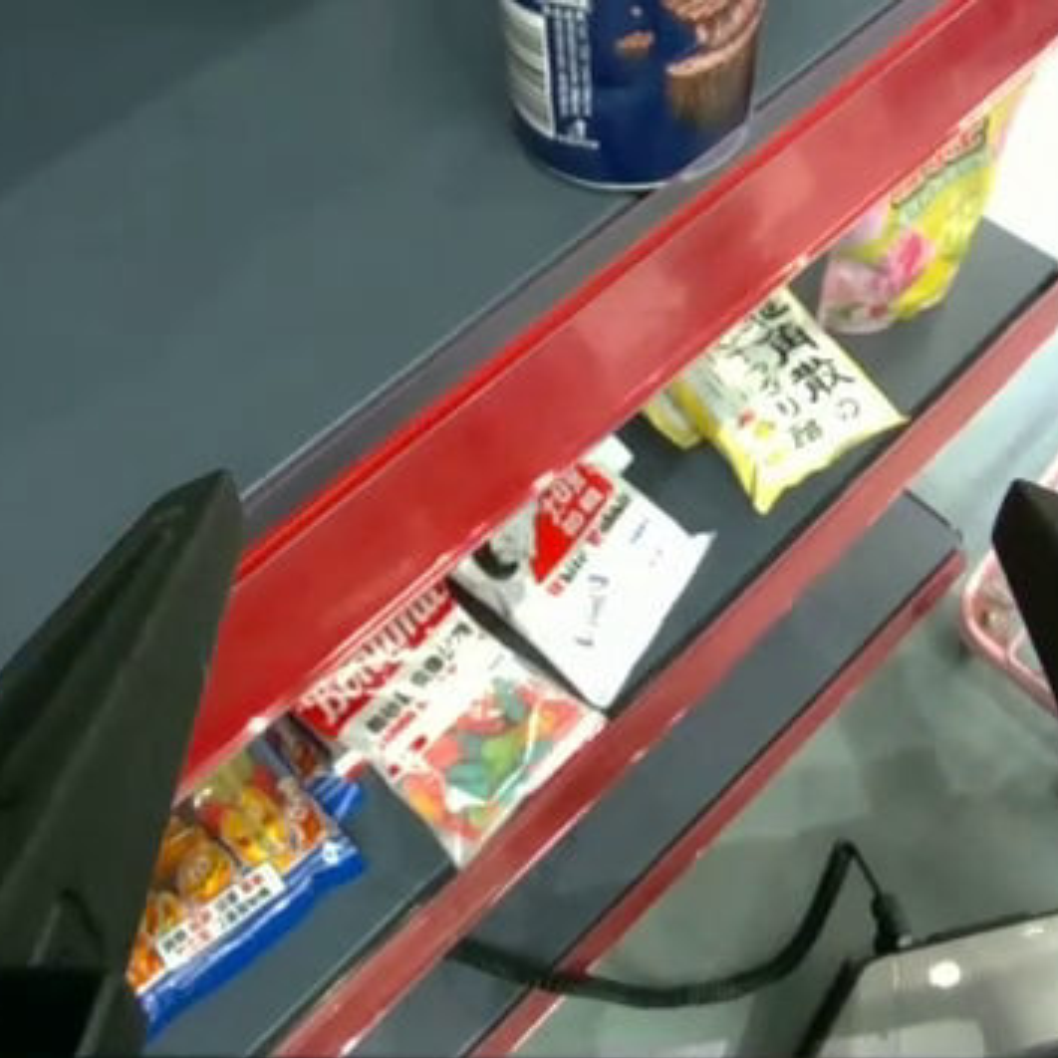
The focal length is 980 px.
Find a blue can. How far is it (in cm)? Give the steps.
Position in the image: (629, 70)
Opposite edges: (512, 95), (751, 95)
Size in the image = 751 − 512 = 239 px
Actual size ≈ 6.0 cm
Distance from the camera = focal length × actual size / size in the image = 980 × 6.0 / 239 = 24.6 cm
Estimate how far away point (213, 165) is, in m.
0.27
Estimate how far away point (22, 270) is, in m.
0.26
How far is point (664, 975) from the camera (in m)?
1.02
